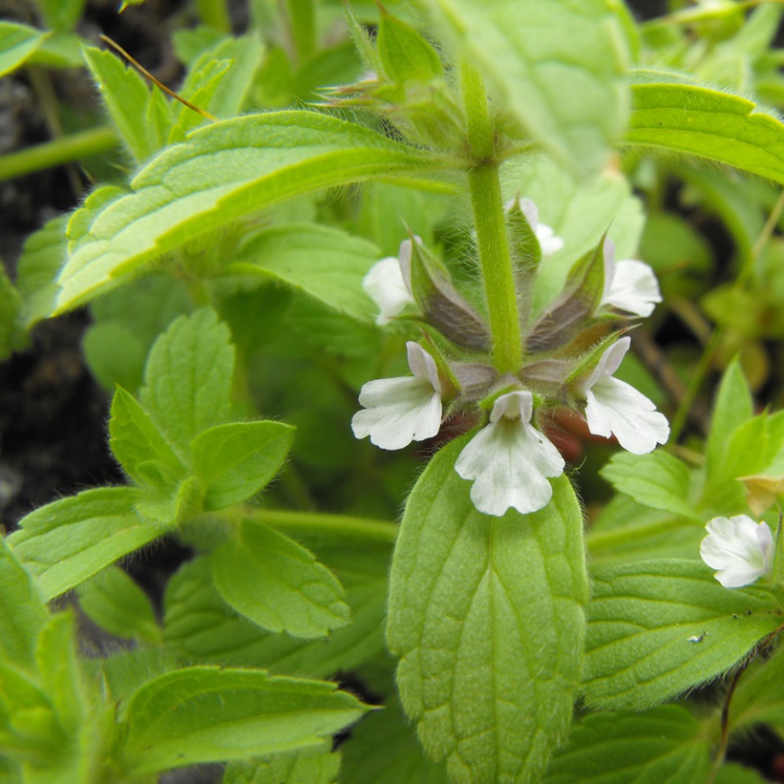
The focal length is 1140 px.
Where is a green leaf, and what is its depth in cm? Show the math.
Pixel: (221, 189)
Opposite edges: (70, 249), (412, 148)
Span in pixels = √((412 - 70)² + (249 - 148)²) = 357 px
Physical span ≈ 1.6 cm
Depth = focal length × physical span / span in pixels = 1140 × 1.6 / 357 = 5.1 cm
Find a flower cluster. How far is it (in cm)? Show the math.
Pixel: (519, 393)
Opposite edges: (363, 390), (628, 343)
Span in pixels = √((628 - 363)² + (390 - 343)²) = 269 px
Physical span ≈ 1.4 cm
Depth = focal length × physical span / span in pixels = 1140 × 1.4 / 269 = 5.9 cm
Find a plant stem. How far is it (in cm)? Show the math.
Pixel: (491, 225)
Opposite edges: (468, 65), (510, 372)
Span in pixels = √((510 - 468)² + (372 - 65)²) = 310 px
Physical span ≈ 1.5 cm
Depth = focal length × physical span / span in pixels = 1140 × 1.5 / 310 = 5.5 cm
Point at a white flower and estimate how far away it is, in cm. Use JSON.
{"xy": [510, 460], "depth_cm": 5.5}
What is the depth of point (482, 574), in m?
0.056
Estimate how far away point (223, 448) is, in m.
0.060
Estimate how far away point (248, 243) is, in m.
0.071
